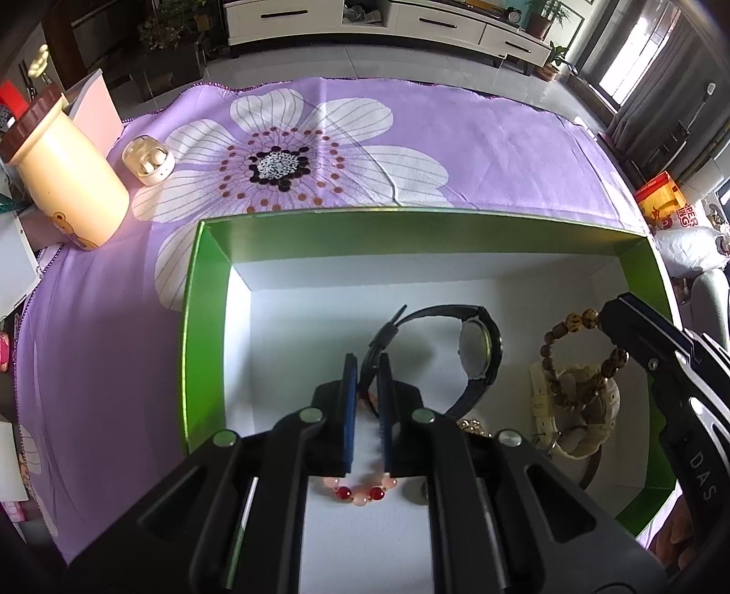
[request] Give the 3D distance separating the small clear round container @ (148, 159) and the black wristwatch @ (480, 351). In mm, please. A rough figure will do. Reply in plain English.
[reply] The segment joining the small clear round container @ (148, 159) and the black wristwatch @ (480, 351) has a length of 285 mm.
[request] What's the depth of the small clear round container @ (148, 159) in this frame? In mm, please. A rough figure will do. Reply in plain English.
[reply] Looking through the camera, the small clear round container @ (148, 159) is about 170 mm away.
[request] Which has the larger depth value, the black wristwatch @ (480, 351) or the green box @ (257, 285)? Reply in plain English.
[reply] Of the black wristwatch @ (480, 351) and the green box @ (257, 285), the more distant from the viewpoint is the green box.
